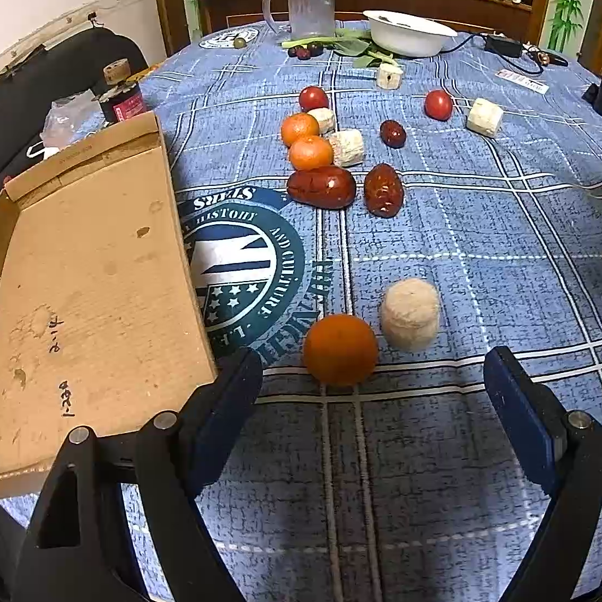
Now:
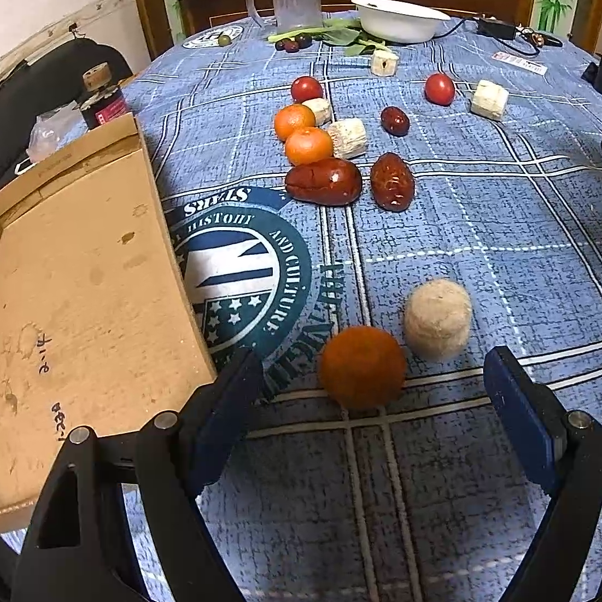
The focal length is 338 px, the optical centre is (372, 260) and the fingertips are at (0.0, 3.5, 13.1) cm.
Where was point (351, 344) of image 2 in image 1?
[333, 331]
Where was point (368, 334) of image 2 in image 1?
[348, 322]
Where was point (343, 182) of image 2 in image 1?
[338, 188]
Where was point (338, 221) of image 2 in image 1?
[332, 222]
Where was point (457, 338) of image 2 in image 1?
[425, 331]
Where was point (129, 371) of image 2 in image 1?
[135, 357]
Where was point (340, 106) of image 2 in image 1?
[344, 116]
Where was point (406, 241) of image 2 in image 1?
[391, 245]
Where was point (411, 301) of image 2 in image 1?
[386, 296]
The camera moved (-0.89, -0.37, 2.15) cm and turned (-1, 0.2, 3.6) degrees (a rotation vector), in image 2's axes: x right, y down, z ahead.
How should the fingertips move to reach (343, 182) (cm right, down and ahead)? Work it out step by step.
Match in image 1: (338, 188)
Lens distortion: small
Corrected for the turn = (338, 188) rotated by (1, -0.2, -3.6) degrees = (332, 184)
Parallax in x = 332 − 343 = -11 px
Pixels from centre = 332 − 372 = -40 px
Depth = (focal length × move right − pixels from centre × move ahead) / parallax = (338 × (-0.89) − (-40) × 2.15) / (-11) = (-300.82 − (-86)) / (-11) = -214.82 / (-11) = 19.5 cm
Right of the camera = (x − centre x) × depth / focal length = (343 − 372) × 19.5 / 338 = -1.7 cm
Down from the camera = (y − centre y) × depth / focal length = (182 − 260) × 19.5 / 338 = -4.5 cm
Offset = (right, down, depth) − fingertips = (-1.7, -4.5, 19.5) − (0.0, 3.5, 13.1) = (-1.7, -8.0, 6.4) cm
Between the fingers? no
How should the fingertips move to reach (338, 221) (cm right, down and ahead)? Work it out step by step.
Match in image 1: (332, 222)
Lens distortion: small
Corrected for the turn = (332, 222) rotated by (1, -0.2, -3.6) degrees = (328, 219)
Parallax in x = 328 − 338 = -10 px
Pixels from centre = 328 − 372 = -44 px
Depth = (focal length × move right − pixels from centre × move ahead) / parallax = (338 × (-0.89) − (-44) × 2.15) / (-10) = (-300.82 − (-94.6)) / (-10) = -206.22 / (-10) = 20.6 cm
Right of the camera = (x − centre x) × depth / focal length = (338 − 372) × 20.6 / 338 = -2.1 cm
Down from the camera = (y − centre y) × depth / focal length = (221 − 260) × 20.6 / 338 = -2.4 cm
Offset = (right, down, depth) − fingertips = (-2.1, -2.4, 20.6) − (0.0, 3.5, 13.1) = (-2.1, -5.9, 7.5) cm
Between the fingers? no
